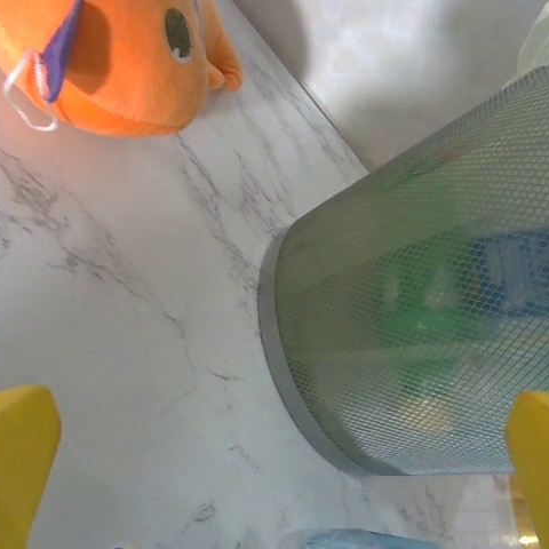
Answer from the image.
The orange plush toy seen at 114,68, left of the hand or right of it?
Left.
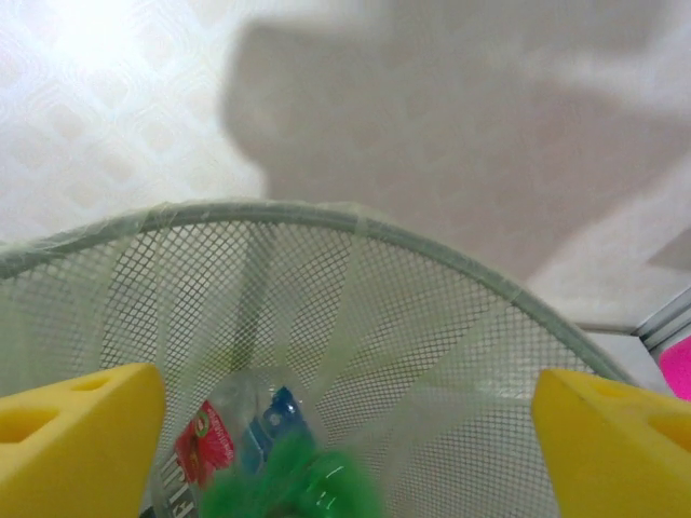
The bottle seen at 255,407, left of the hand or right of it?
Left.
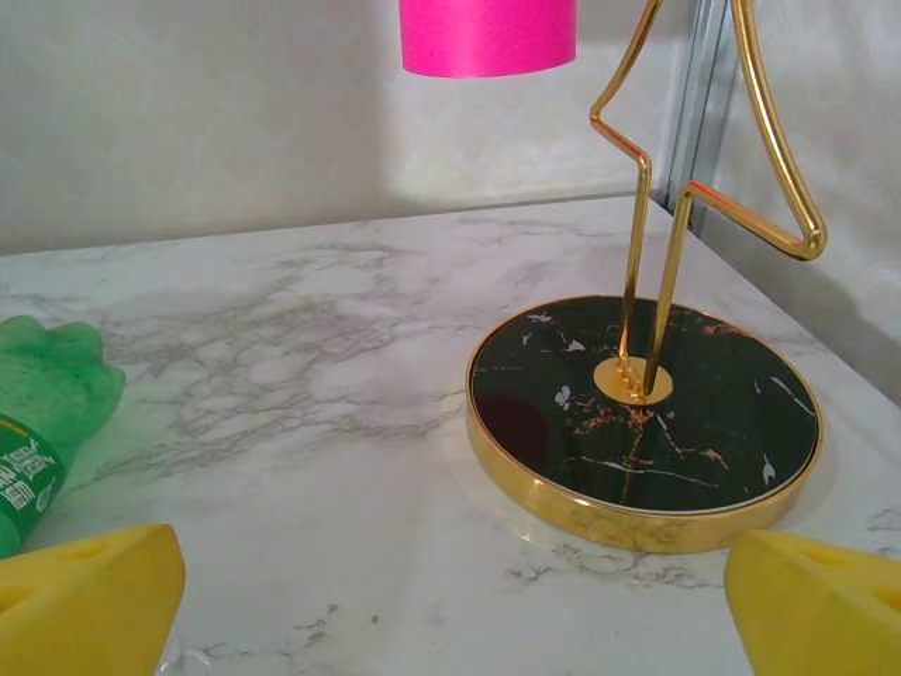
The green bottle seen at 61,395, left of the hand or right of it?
Left.
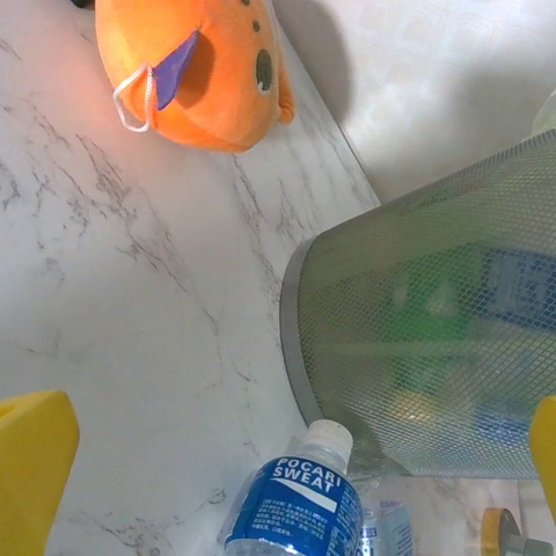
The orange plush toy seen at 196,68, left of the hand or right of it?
Left.
